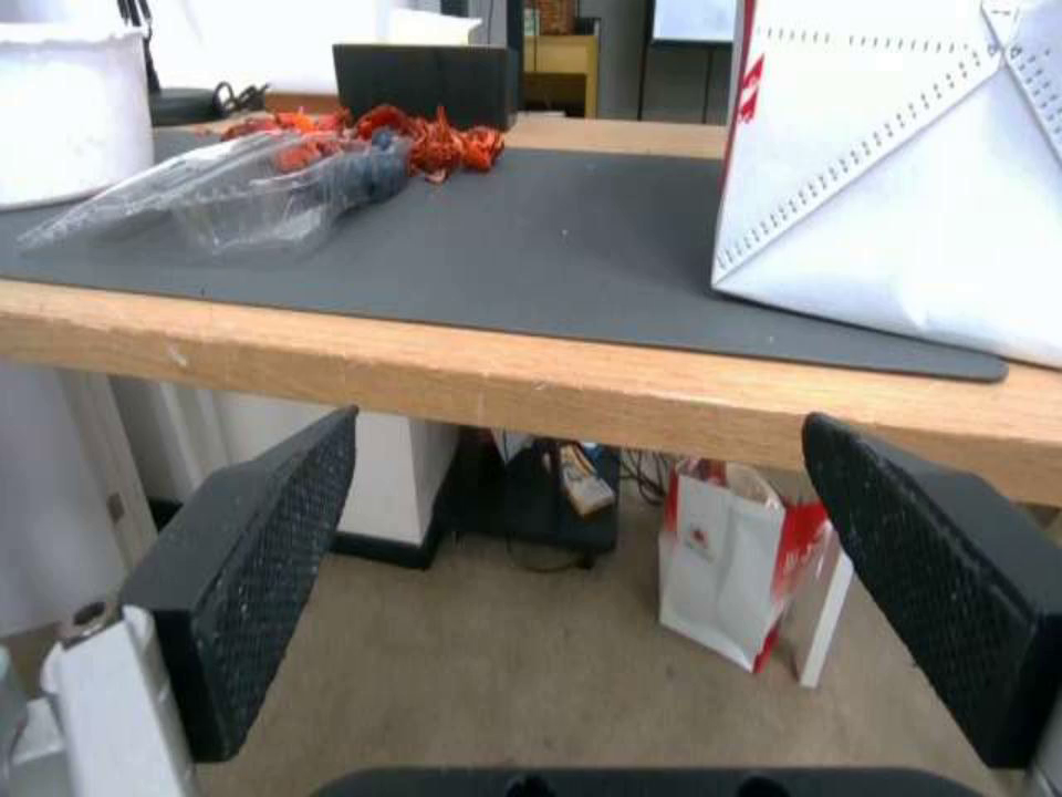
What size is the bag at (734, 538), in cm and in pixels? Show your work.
Real size ~ 31.8 cm
Edges: (683, 633), (766, 480)
Size in pixels = sqrt((766 - 683)**2 + (633 - 480)**2) = 174 px
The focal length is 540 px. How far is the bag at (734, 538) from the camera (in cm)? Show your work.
Depth = focal length * real size / size in pixels = 540 * 31.8 / 174 = 98.7 cm
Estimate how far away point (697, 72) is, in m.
2.601
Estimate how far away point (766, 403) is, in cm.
22.1
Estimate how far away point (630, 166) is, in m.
0.552
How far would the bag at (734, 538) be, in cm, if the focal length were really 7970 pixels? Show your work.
Depth = focal length * real size / size in pixels = 7970 * 31.8 / 174 = 1456.6 cm
